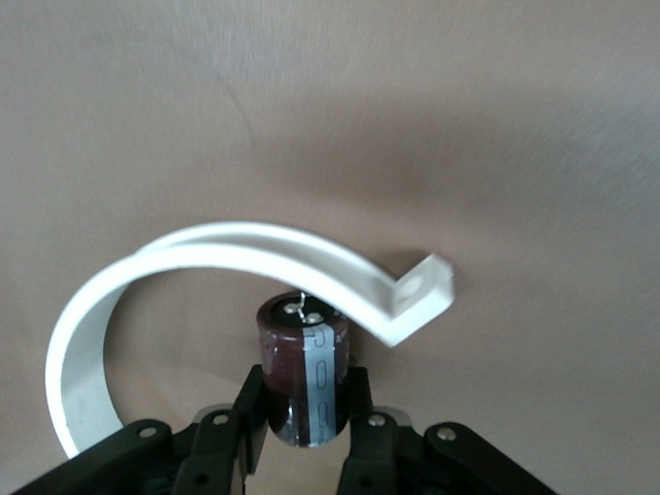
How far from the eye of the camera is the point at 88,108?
0.449 feet

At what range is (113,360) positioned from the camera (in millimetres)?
176

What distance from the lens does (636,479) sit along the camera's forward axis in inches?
6.34

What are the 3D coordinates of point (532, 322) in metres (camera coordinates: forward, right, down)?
(0.143, 0.072, 0.025)

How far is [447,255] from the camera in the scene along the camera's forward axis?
0.138 meters

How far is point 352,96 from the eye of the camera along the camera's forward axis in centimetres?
12.4

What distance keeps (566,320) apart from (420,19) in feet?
0.365

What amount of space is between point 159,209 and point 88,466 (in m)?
0.085

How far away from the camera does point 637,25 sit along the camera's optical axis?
0.108m

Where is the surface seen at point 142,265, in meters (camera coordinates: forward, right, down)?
(0.126, -0.060, 0.004)

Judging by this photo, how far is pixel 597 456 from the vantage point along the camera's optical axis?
0.524 feet

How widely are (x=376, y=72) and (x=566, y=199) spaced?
0.072m

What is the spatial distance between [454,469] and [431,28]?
0.120 metres

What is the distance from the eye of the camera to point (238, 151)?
13.5cm

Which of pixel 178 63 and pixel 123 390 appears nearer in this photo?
pixel 178 63

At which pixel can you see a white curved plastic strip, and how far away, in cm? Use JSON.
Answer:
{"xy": [245, 256], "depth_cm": 12.0}

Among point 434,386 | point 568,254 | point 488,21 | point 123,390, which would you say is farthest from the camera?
point 123,390

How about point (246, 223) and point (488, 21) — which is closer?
point (488, 21)
